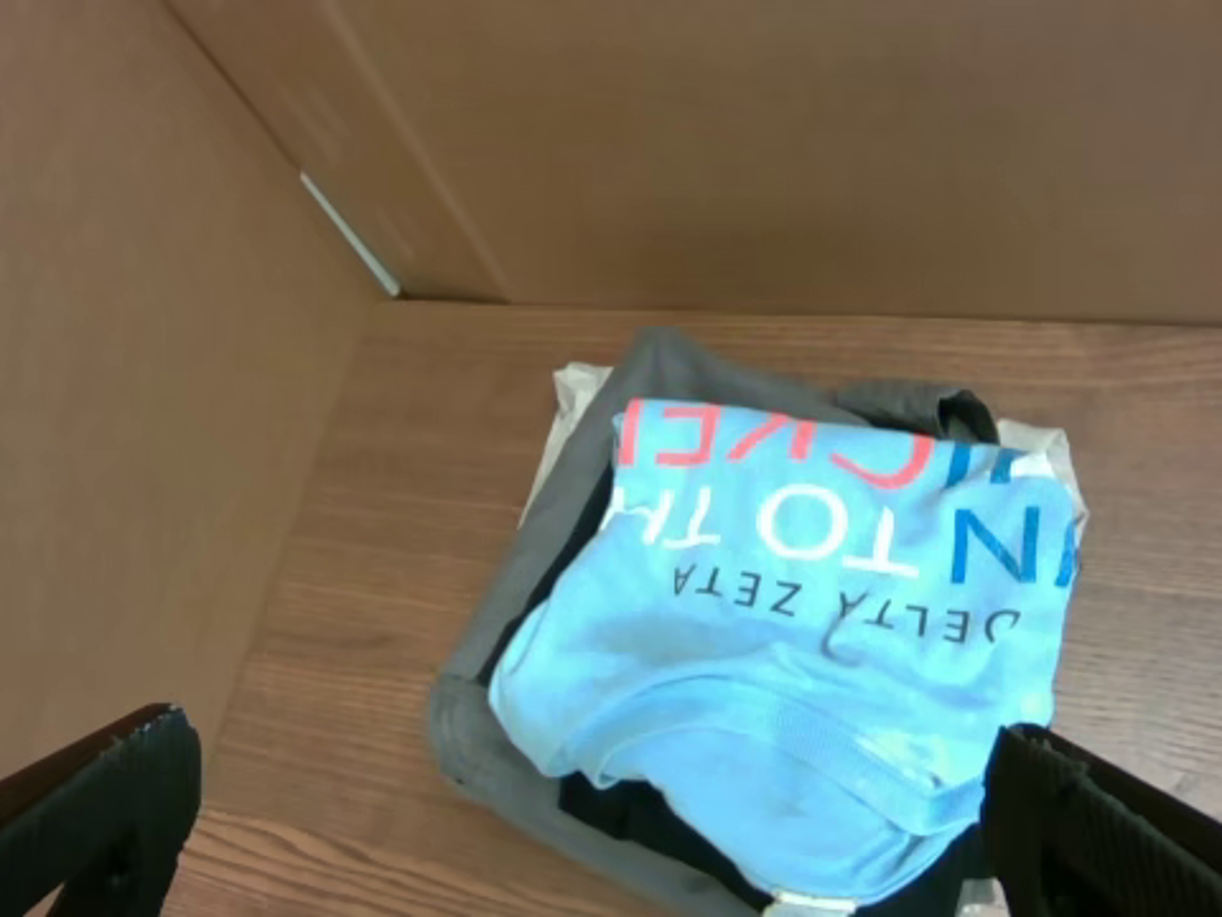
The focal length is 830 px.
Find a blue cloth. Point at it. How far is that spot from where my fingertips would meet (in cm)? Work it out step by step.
Where the fingertips would meet: at (588, 753), depth: about 9.5 cm
Blue cloth: at (782, 650), depth: about 33.0 cm
Forward = object depth - fingertip depth = 33.0 - 9.5 = 23.5 cm
Right of the fingertips: about 7.5 cm
Down from the fingertips: about 4.2 cm
Straight-line distance = sqrt(forward^2 + right^2 + down^2) = sqrt(23.5^2 + 7.5^2 + 4.2^2) = 25.0 cm
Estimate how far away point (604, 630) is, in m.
0.351
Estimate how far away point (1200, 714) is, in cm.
40.5
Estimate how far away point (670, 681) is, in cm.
32.3
